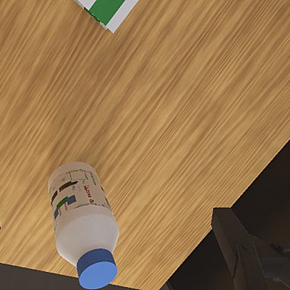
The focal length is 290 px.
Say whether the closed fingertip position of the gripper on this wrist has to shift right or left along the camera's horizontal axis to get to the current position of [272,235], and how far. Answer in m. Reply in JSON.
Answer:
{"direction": "right", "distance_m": 0.218}

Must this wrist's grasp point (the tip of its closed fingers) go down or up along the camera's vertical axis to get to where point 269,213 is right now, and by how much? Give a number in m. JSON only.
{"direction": "down", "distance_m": 0.074}

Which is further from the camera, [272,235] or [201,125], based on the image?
[272,235]

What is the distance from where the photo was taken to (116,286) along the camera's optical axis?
1879 mm

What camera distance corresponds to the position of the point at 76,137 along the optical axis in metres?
0.296

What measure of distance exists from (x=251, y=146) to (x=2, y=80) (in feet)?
1.043

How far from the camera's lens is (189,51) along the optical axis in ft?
0.977

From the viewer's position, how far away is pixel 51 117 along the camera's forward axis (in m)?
0.276

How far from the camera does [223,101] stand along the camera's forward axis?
0.344 metres

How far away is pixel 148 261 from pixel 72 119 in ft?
0.869

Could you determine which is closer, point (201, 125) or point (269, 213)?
point (201, 125)

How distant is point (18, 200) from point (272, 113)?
0.333m

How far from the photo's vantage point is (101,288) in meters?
1.834

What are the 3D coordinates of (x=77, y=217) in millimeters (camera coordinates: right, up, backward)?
(-56, -60, -235)

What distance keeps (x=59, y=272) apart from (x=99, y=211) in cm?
19.1

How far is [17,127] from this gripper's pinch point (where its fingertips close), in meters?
0.172

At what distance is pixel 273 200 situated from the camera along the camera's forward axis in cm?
47.3

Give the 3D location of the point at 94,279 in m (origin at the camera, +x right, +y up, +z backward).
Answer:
(-0.039, -0.104, -0.219)

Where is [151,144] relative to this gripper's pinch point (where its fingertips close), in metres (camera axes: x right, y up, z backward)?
(0.027, 0.037, -0.193)

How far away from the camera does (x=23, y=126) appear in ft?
0.887

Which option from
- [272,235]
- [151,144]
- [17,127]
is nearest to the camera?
[17,127]

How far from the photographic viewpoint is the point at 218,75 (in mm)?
325

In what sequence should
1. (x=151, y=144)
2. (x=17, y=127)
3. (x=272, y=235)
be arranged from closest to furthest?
(x=17, y=127) < (x=151, y=144) < (x=272, y=235)

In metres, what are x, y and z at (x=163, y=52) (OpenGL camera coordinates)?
(0.018, 0.093, -0.288)

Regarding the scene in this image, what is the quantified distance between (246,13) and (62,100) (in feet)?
0.691

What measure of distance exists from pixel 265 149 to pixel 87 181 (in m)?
0.264
